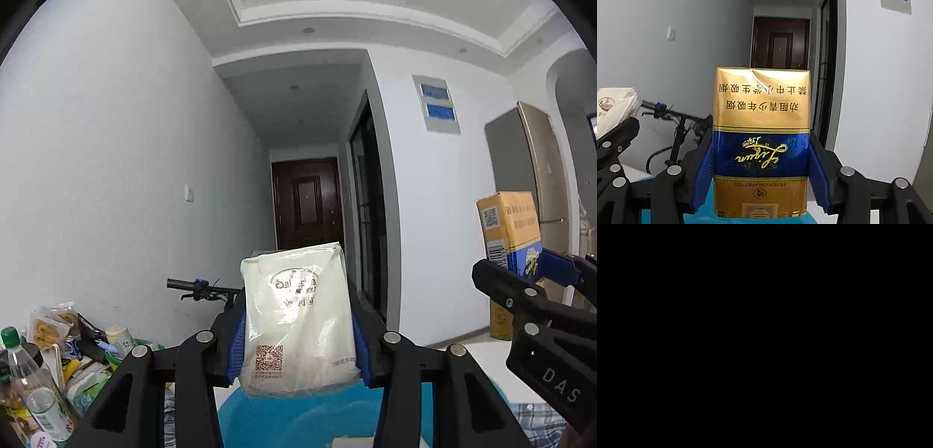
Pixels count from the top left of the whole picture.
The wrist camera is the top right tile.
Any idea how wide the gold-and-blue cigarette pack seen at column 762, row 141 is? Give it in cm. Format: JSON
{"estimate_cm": 4.9}
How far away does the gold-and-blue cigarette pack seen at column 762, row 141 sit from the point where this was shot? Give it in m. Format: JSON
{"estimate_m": 0.094}
